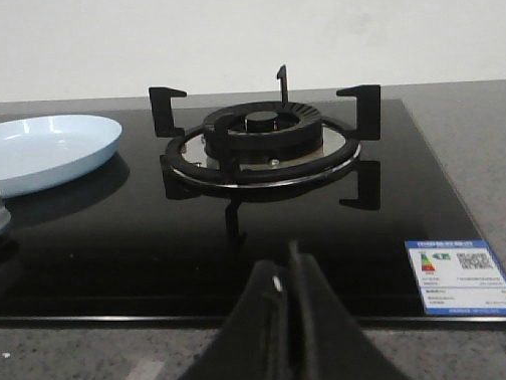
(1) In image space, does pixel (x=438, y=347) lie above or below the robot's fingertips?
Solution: In the picture, pixel (x=438, y=347) is below the robot's fingertips.
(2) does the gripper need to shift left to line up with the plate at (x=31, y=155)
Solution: yes
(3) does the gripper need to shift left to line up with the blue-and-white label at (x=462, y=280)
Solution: no
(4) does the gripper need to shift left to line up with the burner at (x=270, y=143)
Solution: yes
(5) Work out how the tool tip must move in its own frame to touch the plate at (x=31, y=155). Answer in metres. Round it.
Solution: The hand-frame displacement from the fingertips to the plate at (x=31, y=155) is 0.25 metres to the left, 0.09 metres down and 0.36 metres forward.
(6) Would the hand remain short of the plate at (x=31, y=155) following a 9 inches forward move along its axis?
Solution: yes
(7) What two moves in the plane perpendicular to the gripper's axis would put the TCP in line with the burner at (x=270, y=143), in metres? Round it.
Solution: To center the burner at (x=270, y=143) on the tool axis, the gripper moves 0.01 metres to the left and 0.06 metres down.
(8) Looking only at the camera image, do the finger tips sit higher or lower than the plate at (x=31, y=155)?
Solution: The finger tips are lower in the camera image.
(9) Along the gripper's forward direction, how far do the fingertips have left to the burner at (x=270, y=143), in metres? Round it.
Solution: Estimated 0.29 metres.
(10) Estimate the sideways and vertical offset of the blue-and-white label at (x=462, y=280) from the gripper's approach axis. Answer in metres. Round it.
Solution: Go 0.09 metres to the right and 0.08 metres down.
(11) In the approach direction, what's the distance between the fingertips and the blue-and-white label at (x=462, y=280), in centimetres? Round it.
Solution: Roughly 12 centimetres.
